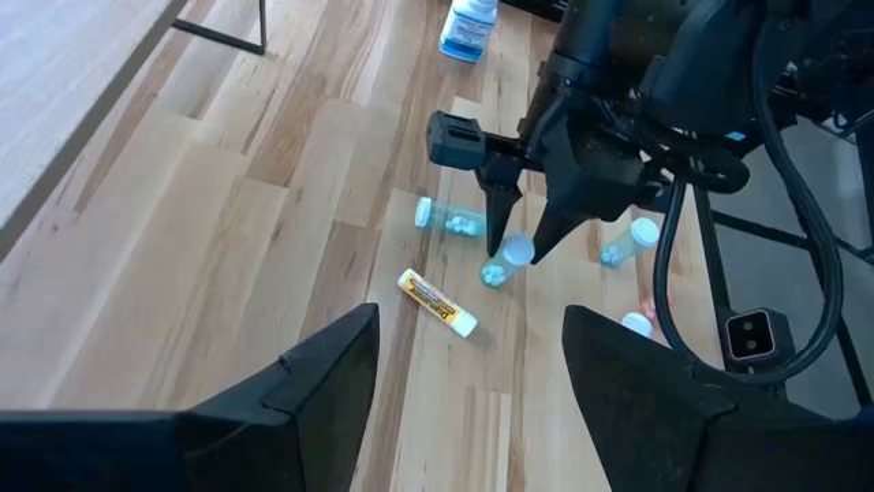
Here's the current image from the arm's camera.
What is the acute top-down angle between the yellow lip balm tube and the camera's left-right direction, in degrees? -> ~35°
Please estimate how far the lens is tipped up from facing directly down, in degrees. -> ~31°
